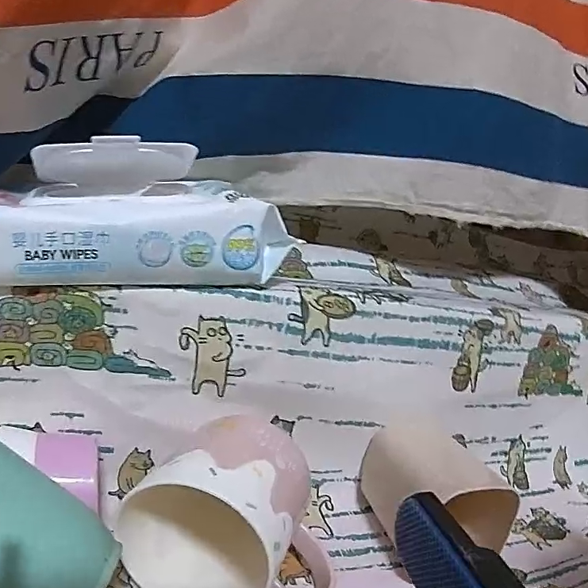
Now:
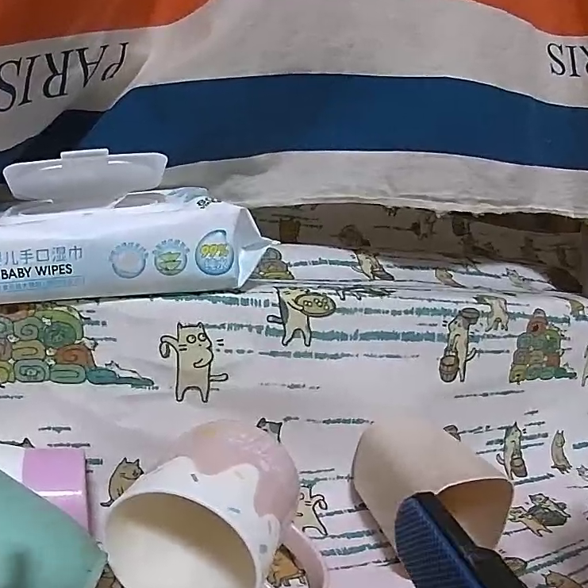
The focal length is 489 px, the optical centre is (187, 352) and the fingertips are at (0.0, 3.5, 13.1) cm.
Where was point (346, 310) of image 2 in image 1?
[365, 313]
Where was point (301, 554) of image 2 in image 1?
[308, 553]
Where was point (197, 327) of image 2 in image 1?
[218, 321]
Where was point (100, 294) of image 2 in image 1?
[123, 281]
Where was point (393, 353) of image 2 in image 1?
[408, 359]
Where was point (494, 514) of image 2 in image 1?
[499, 524]
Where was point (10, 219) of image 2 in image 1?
[35, 200]
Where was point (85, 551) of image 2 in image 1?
[99, 541]
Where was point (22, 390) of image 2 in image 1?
[38, 373]
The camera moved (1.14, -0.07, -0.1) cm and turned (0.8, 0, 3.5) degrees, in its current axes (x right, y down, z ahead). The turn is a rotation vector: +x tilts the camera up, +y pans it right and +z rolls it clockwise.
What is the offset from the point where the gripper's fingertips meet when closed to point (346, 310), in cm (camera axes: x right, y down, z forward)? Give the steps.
Same point in image 1: (365, 313)
Lens distortion: too large to triangulate
Depth by eye ≈ 30.5 cm
Right of the camera ≈ 10.3 cm
Down from the camera ≈ -2.7 cm
Offset = (right, down, depth) - fingertips = (10.3, -2.7, 30.5) - (0.0, 3.5, 13.1) = (10.3, -6.2, 17.4) cm
Between the fingers? no
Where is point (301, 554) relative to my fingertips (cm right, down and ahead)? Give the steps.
Same point in image 1: (308, 553)
Lens distortion: too large to triangulate
Depth by eye ≈ 26.2 cm
Right of the camera ≈ 6.6 cm
Down from the camera ≈ 11.7 cm
Offset = (right, down, depth) - fingertips = (6.6, 11.7, 26.2) - (0.0, 3.5, 13.1) = (6.6, 8.2, 13.1) cm
Between the fingers? no
